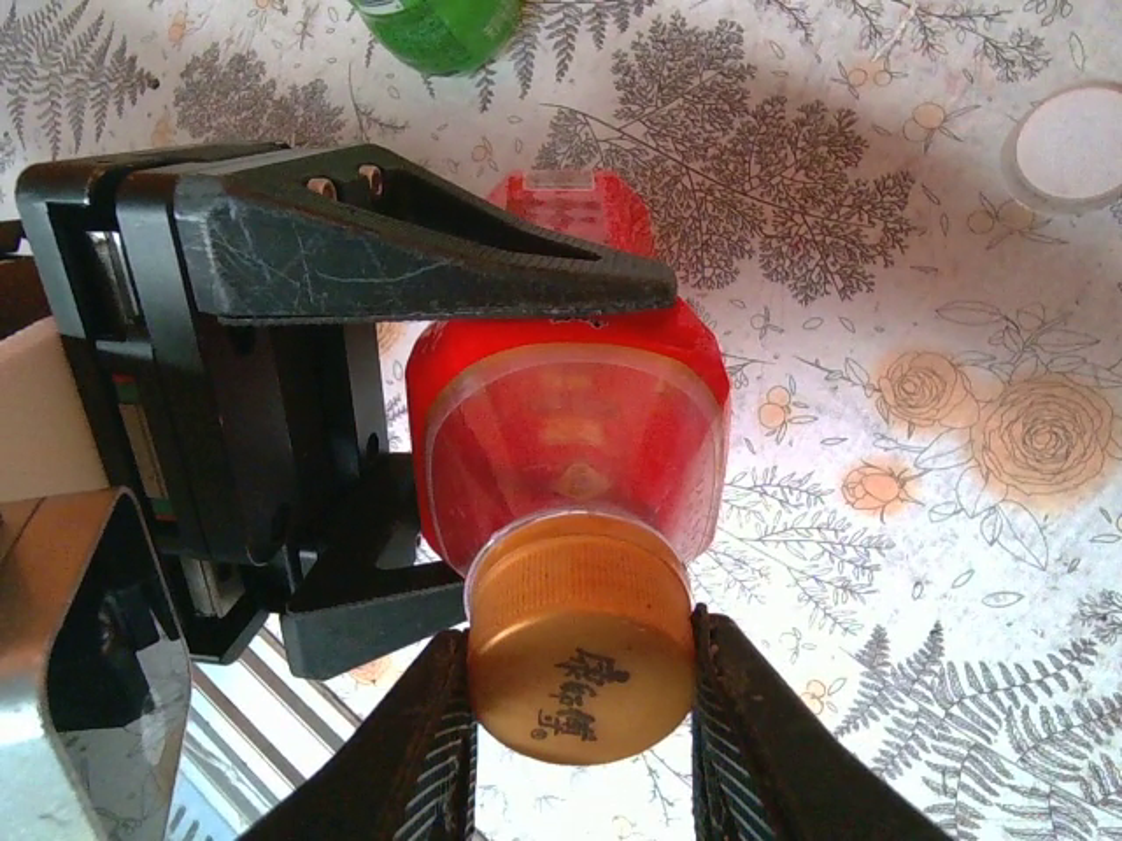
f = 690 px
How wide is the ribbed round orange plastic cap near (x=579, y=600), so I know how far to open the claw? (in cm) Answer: Measured across, the ribbed round orange plastic cap near (x=579, y=600) comes to 2.8 cm.
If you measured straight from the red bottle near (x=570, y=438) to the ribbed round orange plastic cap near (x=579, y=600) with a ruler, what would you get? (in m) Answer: Going straight from the red bottle near (x=570, y=438) to the ribbed round orange plastic cap near (x=579, y=600) covers 0.031 m.
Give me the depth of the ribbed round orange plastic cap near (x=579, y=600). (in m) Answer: From the lens, the ribbed round orange plastic cap near (x=579, y=600) is about 0.081 m away.
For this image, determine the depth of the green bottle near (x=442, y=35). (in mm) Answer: The green bottle near (x=442, y=35) is at a depth of 282 mm.
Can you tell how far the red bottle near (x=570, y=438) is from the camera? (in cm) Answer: Looking through the camera, the red bottle near (x=570, y=438) is about 10.5 cm away.
